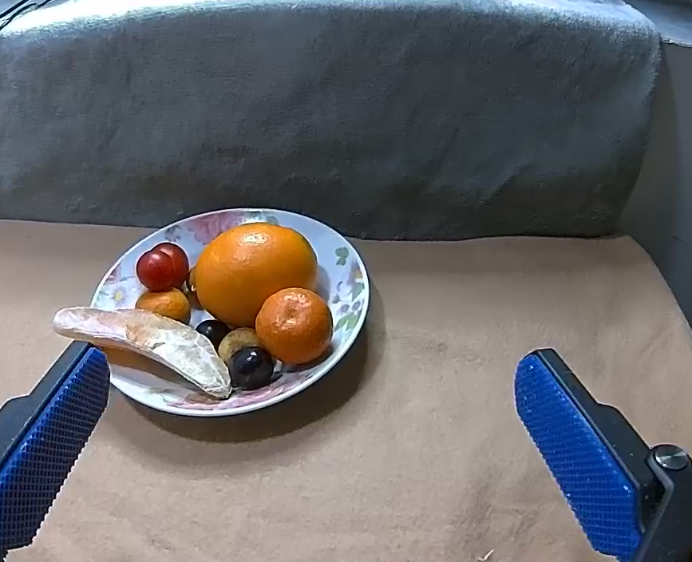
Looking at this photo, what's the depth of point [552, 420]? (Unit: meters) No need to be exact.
0.10 meters
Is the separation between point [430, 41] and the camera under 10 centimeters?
No
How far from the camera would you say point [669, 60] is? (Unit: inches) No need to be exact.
11 inches
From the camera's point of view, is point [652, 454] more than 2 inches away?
Yes
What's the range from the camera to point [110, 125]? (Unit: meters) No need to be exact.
0.34 meters
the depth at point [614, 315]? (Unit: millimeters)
309 millimeters
